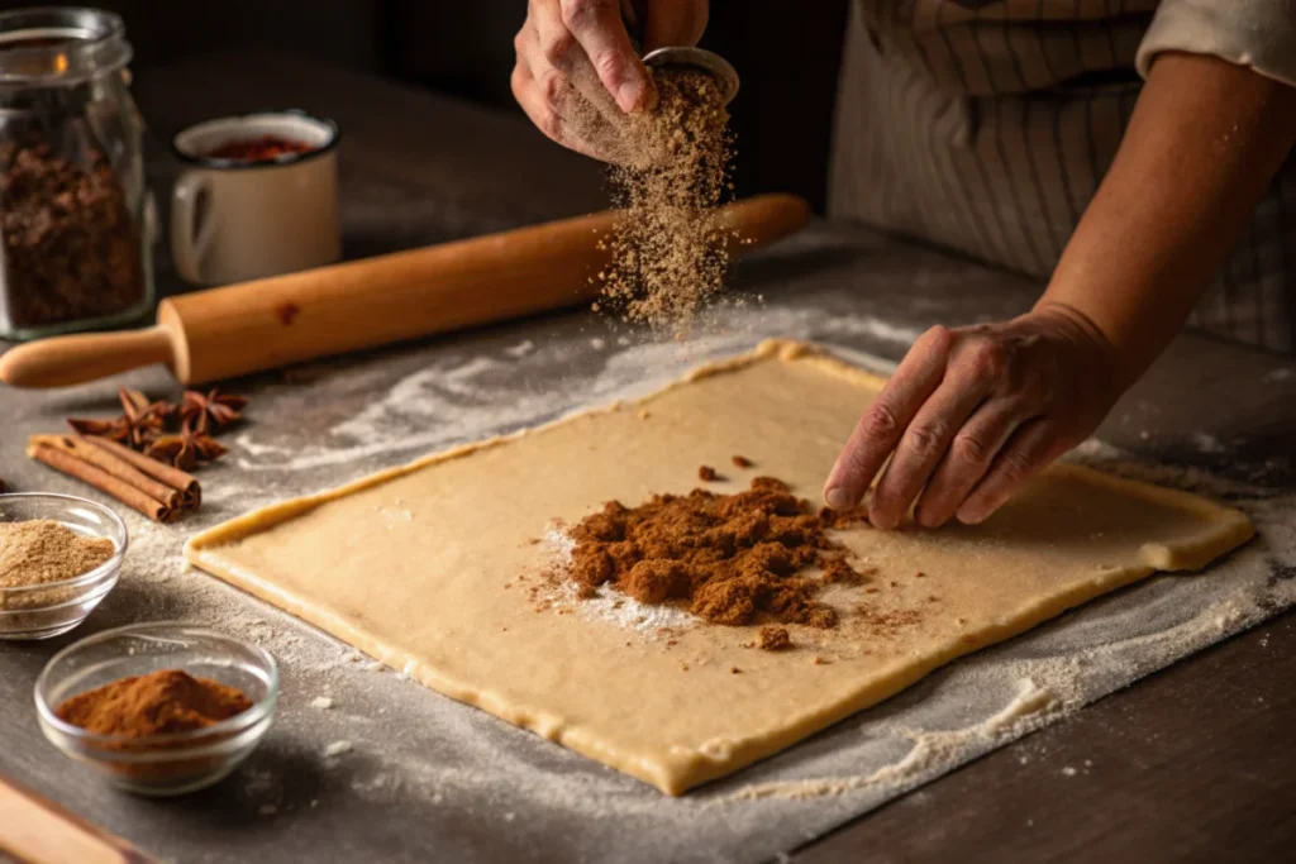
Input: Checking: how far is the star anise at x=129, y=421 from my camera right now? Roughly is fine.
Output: About 1.16 m.
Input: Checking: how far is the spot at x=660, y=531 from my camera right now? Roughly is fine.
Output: About 1.04 m.
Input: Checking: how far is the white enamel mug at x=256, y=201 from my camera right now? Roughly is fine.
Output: About 1.32 m.
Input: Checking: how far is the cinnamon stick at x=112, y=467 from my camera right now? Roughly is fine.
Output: About 1.11 m.
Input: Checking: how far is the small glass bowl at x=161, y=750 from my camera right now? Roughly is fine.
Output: About 0.87 m.
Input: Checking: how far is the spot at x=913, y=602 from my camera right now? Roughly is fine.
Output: About 1.01 m.
